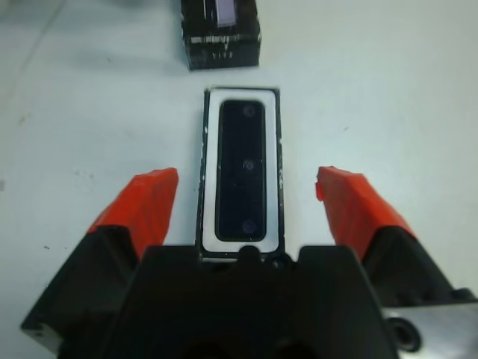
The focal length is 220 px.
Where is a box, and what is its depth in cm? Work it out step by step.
Location: (221, 29)
Opposite edges: (182, 35), (260, 35)
Size in the image = 260 - 182 = 78 px
Physical size ≈ 5.4 cm
Distance from the camera = focal length * physical size / size in the image = 220 * 5.4 / 78 = 15.2 cm
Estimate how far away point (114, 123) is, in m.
0.160
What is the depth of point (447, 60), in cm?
19.0
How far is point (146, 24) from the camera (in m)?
0.185
